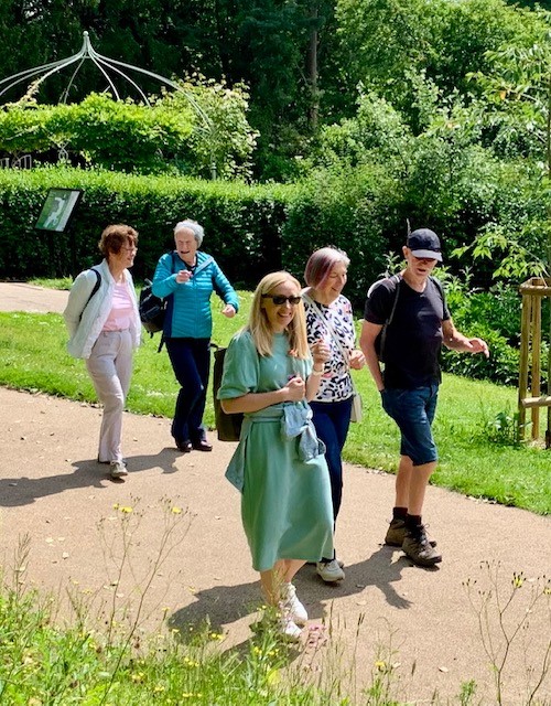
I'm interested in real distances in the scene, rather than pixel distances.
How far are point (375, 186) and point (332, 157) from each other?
179 cm

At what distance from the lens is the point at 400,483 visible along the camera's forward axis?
6402 mm

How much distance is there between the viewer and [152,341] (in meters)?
13.0

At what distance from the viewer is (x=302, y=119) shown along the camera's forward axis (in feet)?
142

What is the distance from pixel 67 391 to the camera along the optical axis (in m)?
10.1

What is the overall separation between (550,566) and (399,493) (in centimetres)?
95

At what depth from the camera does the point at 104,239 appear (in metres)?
7.59

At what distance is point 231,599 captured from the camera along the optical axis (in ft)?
18.2

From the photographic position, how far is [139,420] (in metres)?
9.37

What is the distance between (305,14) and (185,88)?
14598 millimetres

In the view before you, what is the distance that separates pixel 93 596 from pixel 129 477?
7.76 feet

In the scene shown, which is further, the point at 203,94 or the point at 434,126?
the point at 203,94

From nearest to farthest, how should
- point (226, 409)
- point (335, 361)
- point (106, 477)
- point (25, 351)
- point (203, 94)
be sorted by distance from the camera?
point (226, 409) < point (335, 361) < point (106, 477) < point (25, 351) < point (203, 94)

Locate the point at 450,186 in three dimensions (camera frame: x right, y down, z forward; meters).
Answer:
(2.93, -2.79, 18.16)

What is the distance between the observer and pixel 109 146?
2330 centimetres

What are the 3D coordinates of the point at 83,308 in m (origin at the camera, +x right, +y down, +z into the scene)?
(-1.34, -0.31, 7.52)

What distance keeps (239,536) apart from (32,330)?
283 inches

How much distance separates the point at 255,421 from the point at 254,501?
1.20 feet

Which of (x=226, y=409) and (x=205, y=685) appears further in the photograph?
(x=226, y=409)

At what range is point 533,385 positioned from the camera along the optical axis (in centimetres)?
926

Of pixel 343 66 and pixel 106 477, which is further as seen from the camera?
pixel 343 66

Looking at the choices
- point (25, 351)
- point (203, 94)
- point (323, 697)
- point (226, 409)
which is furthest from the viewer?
point (203, 94)

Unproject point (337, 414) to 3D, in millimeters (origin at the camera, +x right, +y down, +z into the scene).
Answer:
(343, 337, 5949)
